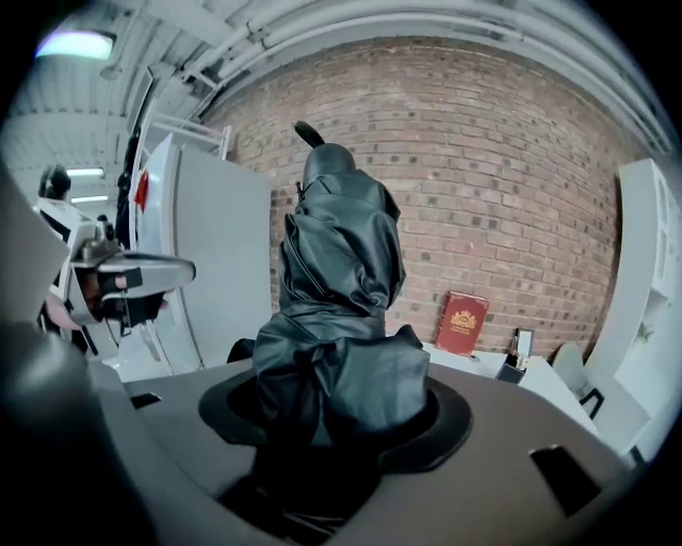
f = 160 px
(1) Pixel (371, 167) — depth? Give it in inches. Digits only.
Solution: 24.9
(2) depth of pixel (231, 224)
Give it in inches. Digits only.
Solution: 23.3
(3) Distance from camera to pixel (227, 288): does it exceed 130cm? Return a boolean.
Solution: false
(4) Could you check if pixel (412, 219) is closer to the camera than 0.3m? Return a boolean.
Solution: false
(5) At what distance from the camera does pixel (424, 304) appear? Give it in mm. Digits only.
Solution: 672
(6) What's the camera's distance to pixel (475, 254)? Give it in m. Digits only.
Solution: 0.553
